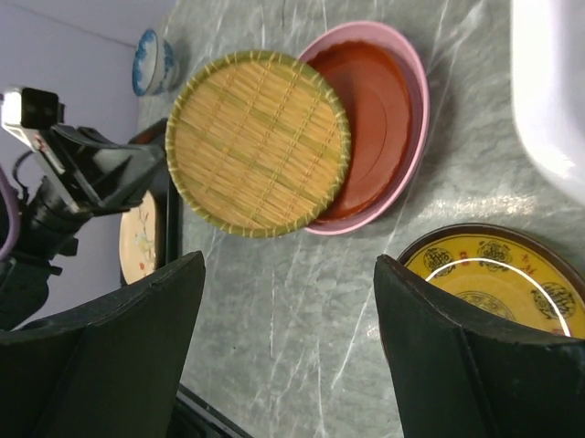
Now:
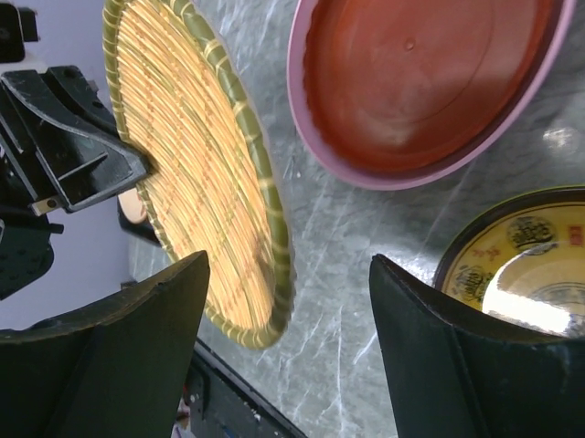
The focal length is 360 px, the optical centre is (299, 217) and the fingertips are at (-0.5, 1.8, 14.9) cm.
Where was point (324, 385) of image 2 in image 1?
[308, 415]
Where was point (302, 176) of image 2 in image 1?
[282, 237]
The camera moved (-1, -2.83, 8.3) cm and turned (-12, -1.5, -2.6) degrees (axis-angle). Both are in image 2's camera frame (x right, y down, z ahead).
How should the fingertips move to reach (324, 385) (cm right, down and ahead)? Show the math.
Match in image 1: (308, 415)
Lens distortion: small
With the camera's turn undone = (308, 415) rotated by (12, 1.5, 2.6) degrees = (310, 326)
Disparity in y = 326 - 385 = -59 px
Pixels from centre = 326 - 217 = 109 px
Depth = (focal length · move down - pixels from centre · move ahead) / disparity = (360 · (-2.83) - 109 · 8.3) / (-59) = (-1018.8 - 904.7) / (-59) = -1923.5 / (-59) = 32.6 cm
Right of the camera = (x - centre x) · depth / focal length = (324 - 299) · 32.6 / 360 = 2.3 cm
Down from the camera = (y - centre y) · depth / focal length = (385 - 217) · 32.6 / 360 = 15.2 cm
Offset = (right, down, depth) - fingertips = (2.3, 15.2, 32.6) - (-0.5, 1.8, 14.9) = (2.8, 13.4, 17.7) cm
Between the fingers? no
